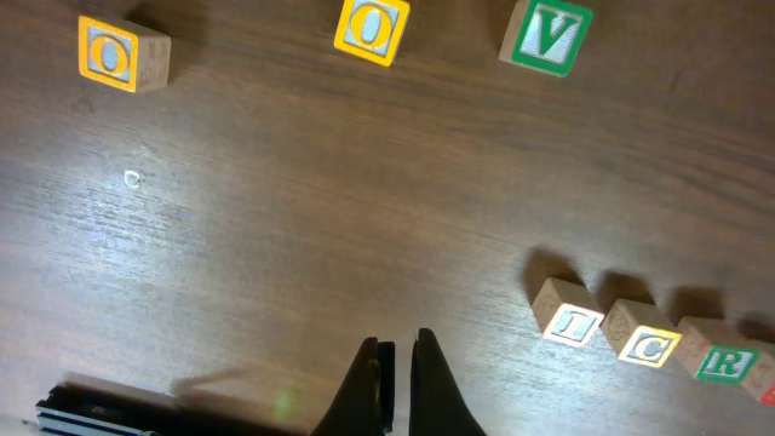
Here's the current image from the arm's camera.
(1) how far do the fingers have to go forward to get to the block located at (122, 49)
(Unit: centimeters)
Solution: 14.8 cm
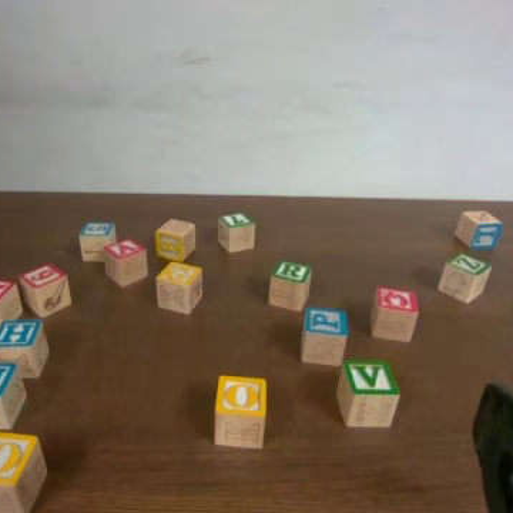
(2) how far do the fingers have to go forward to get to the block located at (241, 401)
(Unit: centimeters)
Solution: 14.4 cm
